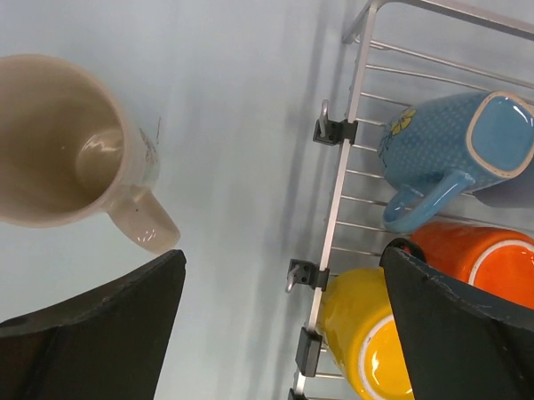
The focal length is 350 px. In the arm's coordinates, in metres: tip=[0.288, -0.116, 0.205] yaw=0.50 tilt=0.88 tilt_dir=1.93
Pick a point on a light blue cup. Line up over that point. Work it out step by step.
Light blue cup: at (466, 142)
Where the gripper would land: (252, 231)
Offset right in the picture ≈ 0.123 m
Offset up in the picture ≈ 0.062 m
Picture right, in the arm's axes = (cos(yaw), sin(yaw)) = (cos(0.50), sin(0.50)) = (0.878, 0.479)
Picture up, in the arm's axes = (-sin(yaw), cos(yaw)) = (-0.479, 0.878)
Move = offset right * picture right + offset up * picture up = 0.123 * (0.878, 0.479) + 0.062 * (-0.479, 0.878) = (0.078, 0.113) m
Goal = tip + move = (0.288, -0.116) + (0.078, 0.113) = (0.366, -0.003) m
Length of the move = sqrt(0.078^2 + 0.113^2) = 0.137 m
Lined up before the move (within 0.02 m)? 0.137 >= 0.02, so no
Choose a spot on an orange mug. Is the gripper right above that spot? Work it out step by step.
Orange mug: at (502, 262)
Where the gripper would land: (252, 231)
Offset right in the picture ≈ 0.169 m
Offset up in the picture ≈ -0.018 m
Picture right, in the arm's axes = (cos(yaw), sin(yaw)) = (cos(0.50), sin(0.50)) = (0.878, 0.479)
Picture up, in the arm's axes = (-sin(yaw), cos(yaw)) = (-0.479, 0.878)
Move = offset right * picture right + offset up * picture up = 0.169 * (0.878, 0.479) + (-0.018) * (-0.479, 0.878) = (0.157, 0.065) m
Goal = tip + move = (0.288, -0.116) + (0.157, 0.065) = (0.445, -0.051) m
Length of the move = sqrt(0.157^2 + 0.065^2) = 0.170 m
Lined up (within 0.02 m)? 0.170 >= 0.02, so no
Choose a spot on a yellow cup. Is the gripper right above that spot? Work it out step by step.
Yellow cup: at (356, 323)
Where the gripper would land: (252, 231)
Offset right in the picture ≈ 0.061 m
Offset up in the picture ≈ -0.056 m
Picture right, in the arm's axes = (cos(yaw), sin(yaw)) = (cos(0.50), sin(0.50)) = (0.878, 0.479)
Picture up, in the arm's axes = (-sin(yaw), cos(yaw)) = (-0.479, 0.878)
Move = offset right * picture right + offset up * picture up = 0.061 * (0.878, 0.479) + (-0.056) * (-0.479, 0.878) = (0.080, -0.020) m
Goal = tip + move = (0.288, -0.116) + (0.080, -0.020) = (0.368, -0.136) m
Length of the move = sqrt(0.080^2 + (-0.020)^2) = 0.082 m
Lined up (within 0.02 m)? 0.082 >= 0.02, so no
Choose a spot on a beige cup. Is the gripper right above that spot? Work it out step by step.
Beige cup: at (77, 160)
Where the gripper would land: (252, 231)
Offset right in the picture ≈ -0.153 m
Offset up in the picture ≈ 0.066 m
Picture right, in the arm's axes = (cos(yaw), sin(yaw)) = (cos(0.50), sin(0.50)) = (0.878, 0.479)
Picture up, in the arm's axes = (-sin(yaw), cos(yaw)) = (-0.479, 0.878)
Move = offset right * picture right + offset up * picture up = -0.153 * (0.878, 0.479) + 0.066 * (-0.479, 0.878) = (-0.166, -0.015) m
Goal = tip + move = (0.288, -0.116) + (-0.166, -0.015) = (0.122, -0.131) m
Length of the move = sqrt((-0.166)^2 + (-0.015)^2) = 0.167 m
Lined up (within 0.02 m)? 0.167 >= 0.02, so no
